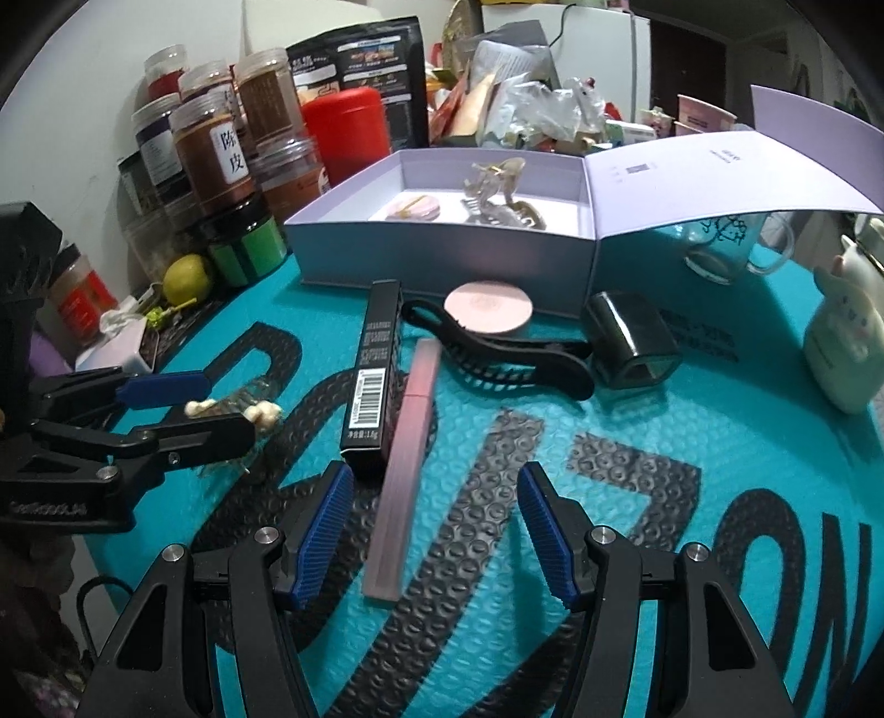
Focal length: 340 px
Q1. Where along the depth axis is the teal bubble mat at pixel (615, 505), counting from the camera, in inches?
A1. Roughly 4.9 inches

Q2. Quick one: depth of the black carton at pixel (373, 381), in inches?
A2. Roughly 6.0 inches

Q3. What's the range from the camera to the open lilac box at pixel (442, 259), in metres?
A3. Roughly 0.205 metres

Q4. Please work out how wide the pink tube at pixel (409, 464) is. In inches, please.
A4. Roughly 0.6 inches

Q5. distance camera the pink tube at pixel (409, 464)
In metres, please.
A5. Roughly 0.137 metres

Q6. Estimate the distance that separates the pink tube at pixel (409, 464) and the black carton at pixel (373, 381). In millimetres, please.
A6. Roughly 41 millimetres

